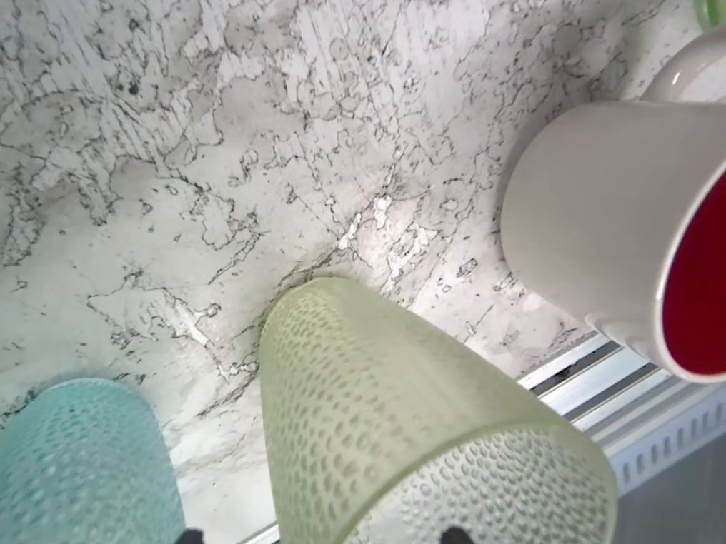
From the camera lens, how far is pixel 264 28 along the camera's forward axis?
6.22 inches

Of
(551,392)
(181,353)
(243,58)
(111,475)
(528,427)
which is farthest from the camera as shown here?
(551,392)

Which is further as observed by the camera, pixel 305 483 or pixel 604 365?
pixel 604 365

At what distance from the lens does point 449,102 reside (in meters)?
0.193

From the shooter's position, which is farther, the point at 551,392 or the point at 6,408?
the point at 551,392

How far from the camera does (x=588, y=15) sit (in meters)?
0.205

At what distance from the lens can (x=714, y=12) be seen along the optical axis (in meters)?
0.219

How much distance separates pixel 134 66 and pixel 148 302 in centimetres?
7.6

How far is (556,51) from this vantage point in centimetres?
20.4

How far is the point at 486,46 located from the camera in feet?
0.629

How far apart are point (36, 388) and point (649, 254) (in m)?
0.211

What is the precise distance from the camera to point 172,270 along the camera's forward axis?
0.170 metres

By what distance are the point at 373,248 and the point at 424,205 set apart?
27 mm

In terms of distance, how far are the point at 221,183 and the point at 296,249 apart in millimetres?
38

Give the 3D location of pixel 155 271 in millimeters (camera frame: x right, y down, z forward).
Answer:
(-76, 0, 168)

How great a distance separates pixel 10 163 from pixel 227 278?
0.079 m

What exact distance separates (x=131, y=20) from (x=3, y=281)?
0.298 ft

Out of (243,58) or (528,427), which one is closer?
(528,427)

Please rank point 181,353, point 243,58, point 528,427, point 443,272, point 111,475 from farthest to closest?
point 443,272, point 181,353, point 243,58, point 111,475, point 528,427

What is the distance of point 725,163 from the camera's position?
0.146 metres

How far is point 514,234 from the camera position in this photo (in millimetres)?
212

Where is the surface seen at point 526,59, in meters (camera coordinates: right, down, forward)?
(0.063, -0.079, 0.200)

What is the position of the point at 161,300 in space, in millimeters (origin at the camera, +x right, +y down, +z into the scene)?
(-76, 10, 172)
